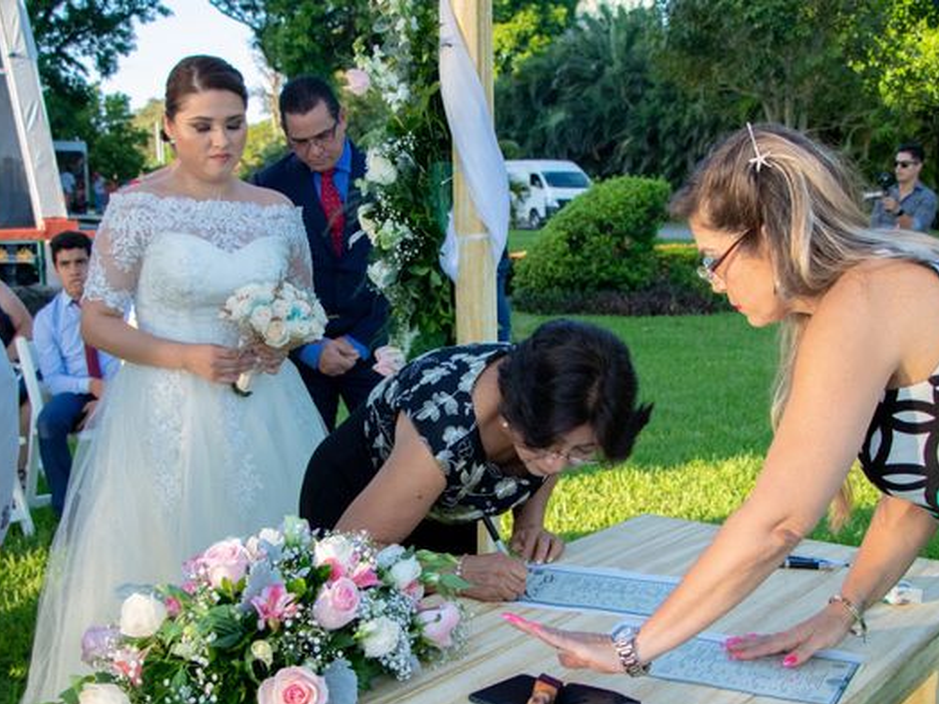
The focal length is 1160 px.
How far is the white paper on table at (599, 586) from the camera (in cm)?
274.6
